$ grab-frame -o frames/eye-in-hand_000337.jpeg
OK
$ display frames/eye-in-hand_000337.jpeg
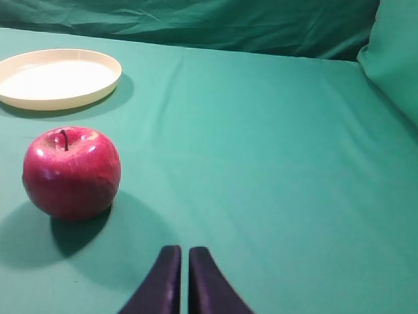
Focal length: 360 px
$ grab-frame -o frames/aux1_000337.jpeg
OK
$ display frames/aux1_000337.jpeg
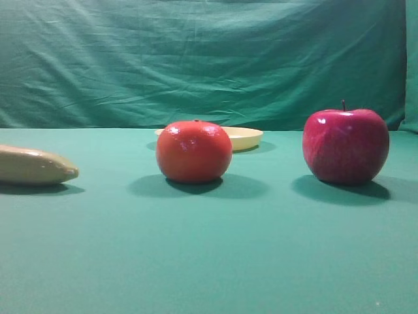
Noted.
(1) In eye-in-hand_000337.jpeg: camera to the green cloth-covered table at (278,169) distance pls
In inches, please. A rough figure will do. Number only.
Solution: 15
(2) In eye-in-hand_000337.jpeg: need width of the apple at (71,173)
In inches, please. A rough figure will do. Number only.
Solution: 3
